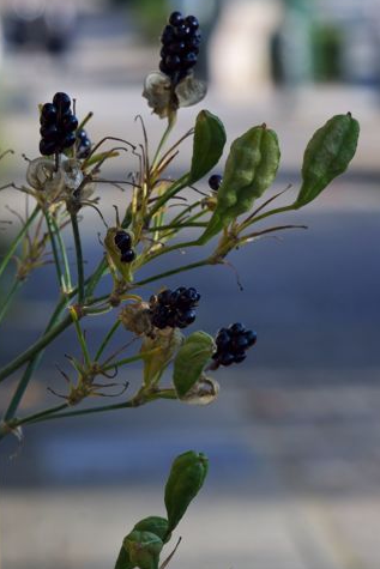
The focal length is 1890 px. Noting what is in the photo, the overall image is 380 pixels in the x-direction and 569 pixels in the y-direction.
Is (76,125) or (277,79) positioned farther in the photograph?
(277,79)

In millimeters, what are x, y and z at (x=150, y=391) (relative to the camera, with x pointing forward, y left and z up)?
(1237, 26, -70)

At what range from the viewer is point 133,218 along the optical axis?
124 centimetres

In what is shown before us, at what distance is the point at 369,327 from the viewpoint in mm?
10463

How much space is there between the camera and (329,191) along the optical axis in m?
15.9

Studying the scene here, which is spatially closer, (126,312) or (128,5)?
(126,312)

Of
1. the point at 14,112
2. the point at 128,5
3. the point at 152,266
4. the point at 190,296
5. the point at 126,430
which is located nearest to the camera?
the point at 190,296

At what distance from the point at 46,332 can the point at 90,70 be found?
31555mm

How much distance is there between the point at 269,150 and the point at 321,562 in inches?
202

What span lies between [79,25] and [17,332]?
40.9 metres

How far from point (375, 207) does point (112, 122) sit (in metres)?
6.28

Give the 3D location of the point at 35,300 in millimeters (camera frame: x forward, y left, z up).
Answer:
(11350, 928, -93)

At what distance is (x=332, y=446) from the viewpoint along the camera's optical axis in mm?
7910

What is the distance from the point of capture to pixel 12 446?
7572mm

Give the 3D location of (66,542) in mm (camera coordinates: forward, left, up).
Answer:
(6395, 416, -868)

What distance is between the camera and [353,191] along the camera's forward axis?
1647 centimetres

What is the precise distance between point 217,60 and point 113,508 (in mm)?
22571

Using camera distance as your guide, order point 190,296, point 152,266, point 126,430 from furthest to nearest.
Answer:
point 152,266 → point 126,430 → point 190,296

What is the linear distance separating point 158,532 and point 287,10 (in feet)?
83.6

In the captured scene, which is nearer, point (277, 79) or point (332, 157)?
point (332, 157)

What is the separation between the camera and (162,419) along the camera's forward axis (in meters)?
8.32

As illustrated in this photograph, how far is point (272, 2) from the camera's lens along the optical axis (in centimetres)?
3247

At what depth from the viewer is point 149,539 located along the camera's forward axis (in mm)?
1197
